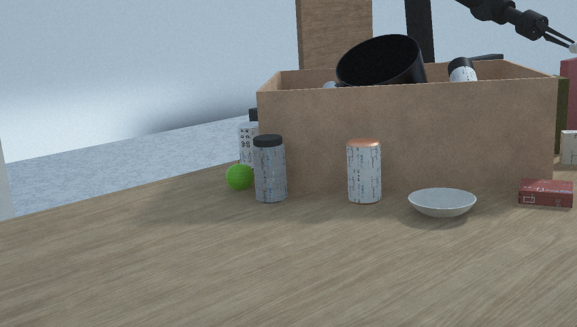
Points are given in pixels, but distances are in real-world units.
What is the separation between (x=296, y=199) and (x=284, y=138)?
0.130m

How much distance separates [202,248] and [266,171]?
0.242 metres

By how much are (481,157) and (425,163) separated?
11.3cm

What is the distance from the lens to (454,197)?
1.099m

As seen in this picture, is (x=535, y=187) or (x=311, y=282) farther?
(x=535, y=187)

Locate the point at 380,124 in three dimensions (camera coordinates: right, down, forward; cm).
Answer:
(19.0, -8.1, 118.8)

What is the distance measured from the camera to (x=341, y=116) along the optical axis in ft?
3.909

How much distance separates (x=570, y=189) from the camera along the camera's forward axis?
3.521 ft

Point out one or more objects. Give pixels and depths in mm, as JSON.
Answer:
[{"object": "jar", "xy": [269, 168], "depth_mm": 1153}, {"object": "bowl", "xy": [441, 201], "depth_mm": 1104}, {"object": "can", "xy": [364, 171], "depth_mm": 1116}, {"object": "box", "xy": [546, 192], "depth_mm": 1065}]

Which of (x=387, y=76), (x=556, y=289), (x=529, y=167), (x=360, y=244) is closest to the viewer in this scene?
(x=556, y=289)

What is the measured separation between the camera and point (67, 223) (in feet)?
3.747

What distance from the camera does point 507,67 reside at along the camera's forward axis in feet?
4.775

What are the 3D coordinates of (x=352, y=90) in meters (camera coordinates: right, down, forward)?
(0.131, -0.148, 1.175)

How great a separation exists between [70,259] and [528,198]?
0.827m

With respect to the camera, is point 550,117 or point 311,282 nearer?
point 311,282

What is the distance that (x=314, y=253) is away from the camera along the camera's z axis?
0.929 m

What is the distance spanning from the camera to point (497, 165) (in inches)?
46.71

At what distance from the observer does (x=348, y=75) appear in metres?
1.424
